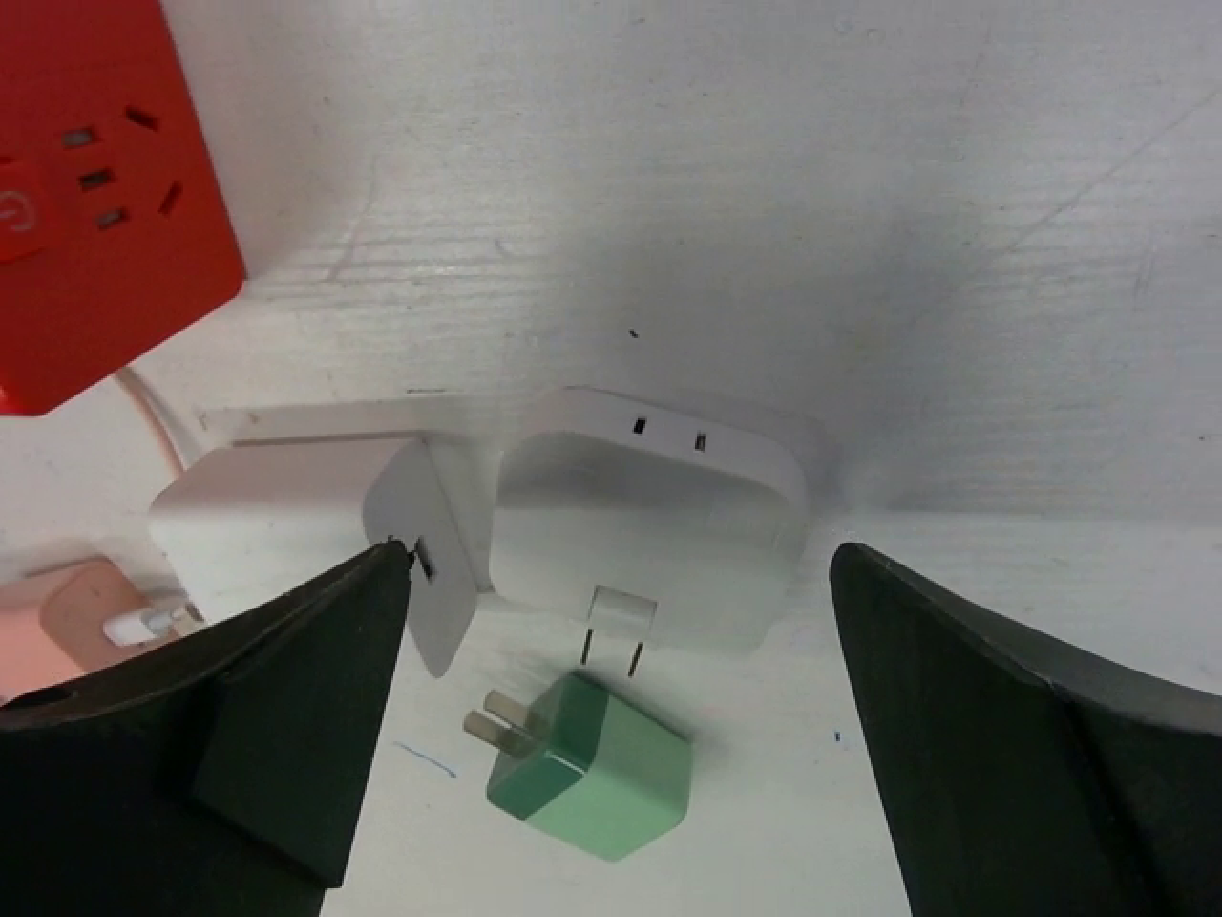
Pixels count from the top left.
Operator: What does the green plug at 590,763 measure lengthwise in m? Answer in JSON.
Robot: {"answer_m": 0.066}
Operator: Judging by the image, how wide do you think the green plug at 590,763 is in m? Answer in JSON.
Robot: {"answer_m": 0.044}
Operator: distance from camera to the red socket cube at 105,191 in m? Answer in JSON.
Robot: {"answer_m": 0.121}
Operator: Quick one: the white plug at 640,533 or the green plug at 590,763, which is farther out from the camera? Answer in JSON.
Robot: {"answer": "green plug"}
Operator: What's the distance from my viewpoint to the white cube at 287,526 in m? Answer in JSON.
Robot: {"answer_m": 0.154}
